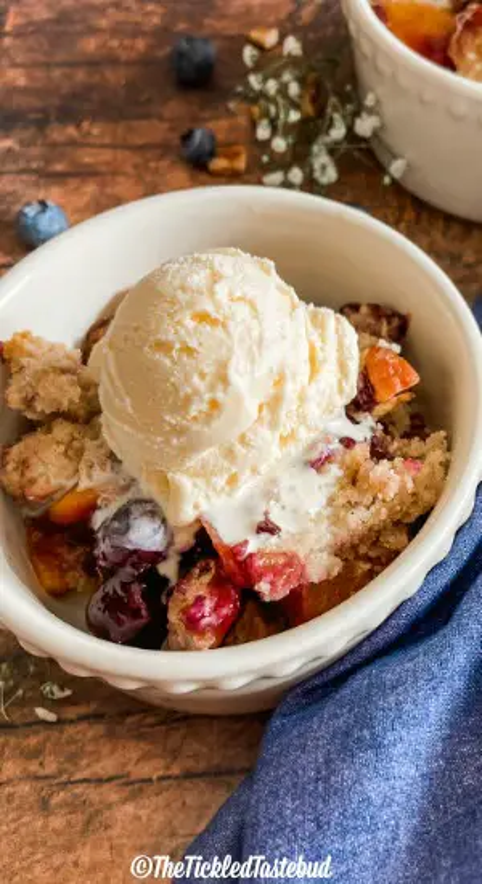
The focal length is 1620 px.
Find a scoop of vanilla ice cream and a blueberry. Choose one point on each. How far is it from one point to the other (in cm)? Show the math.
Scoop of vanilla ice cream: at (217, 378), depth ~ 37.1 cm
Blueberry: at (132, 537), depth ~ 38.0 cm
Offset in the image plane ~ 4.2 cm
Depth offset = 38.0 - 37.1 = 0.9 cm
Straight-line distance = sqrt(offset in the image plane**2 + depth offset**2) = sqrt(4.2**2 + 0.9**2) = 4.3 cm
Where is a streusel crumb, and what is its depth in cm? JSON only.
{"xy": [388, 492], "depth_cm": 38.4}
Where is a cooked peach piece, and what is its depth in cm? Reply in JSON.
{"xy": [201, 608], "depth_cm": 37.2}
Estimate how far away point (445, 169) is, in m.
0.471
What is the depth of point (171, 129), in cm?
50.8
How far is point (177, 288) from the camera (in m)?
0.374
